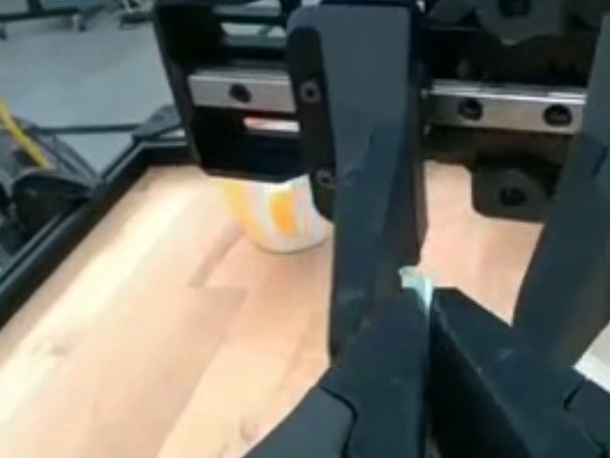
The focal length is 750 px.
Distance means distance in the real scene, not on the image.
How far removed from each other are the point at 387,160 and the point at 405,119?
14 mm

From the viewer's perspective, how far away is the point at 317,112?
0.564ft

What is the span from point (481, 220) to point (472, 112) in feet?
1.017

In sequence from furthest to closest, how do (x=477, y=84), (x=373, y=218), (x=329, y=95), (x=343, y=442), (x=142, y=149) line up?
(x=142, y=149) → (x=477, y=84) → (x=329, y=95) → (x=373, y=218) → (x=343, y=442)

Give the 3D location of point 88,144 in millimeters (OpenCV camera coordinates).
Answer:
(-816, -324, 2878)

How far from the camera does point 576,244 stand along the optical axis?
0.397 feet

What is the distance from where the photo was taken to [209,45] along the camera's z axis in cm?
19.4

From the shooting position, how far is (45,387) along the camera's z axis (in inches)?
17.10

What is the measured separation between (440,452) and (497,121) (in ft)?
0.324

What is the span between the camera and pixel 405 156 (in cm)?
14.6

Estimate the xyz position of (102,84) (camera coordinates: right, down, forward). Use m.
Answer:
(-0.911, -0.658, 3.410)

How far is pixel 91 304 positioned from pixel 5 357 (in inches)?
2.32

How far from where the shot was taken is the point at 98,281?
0.513 metres

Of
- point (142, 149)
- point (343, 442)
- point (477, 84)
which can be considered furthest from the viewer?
point (142, 149)

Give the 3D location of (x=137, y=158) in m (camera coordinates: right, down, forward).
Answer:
(-0.139, -0.060, 0.631)

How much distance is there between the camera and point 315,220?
47.2cm

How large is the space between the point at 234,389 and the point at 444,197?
200 mm

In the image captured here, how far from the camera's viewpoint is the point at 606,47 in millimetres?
138

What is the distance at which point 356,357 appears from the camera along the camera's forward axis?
8.2 cm

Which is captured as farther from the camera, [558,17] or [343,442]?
[558,17]

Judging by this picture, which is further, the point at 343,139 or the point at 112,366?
the point at 112,366

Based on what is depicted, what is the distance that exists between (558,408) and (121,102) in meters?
3.245

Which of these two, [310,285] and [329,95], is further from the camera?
[310,285]
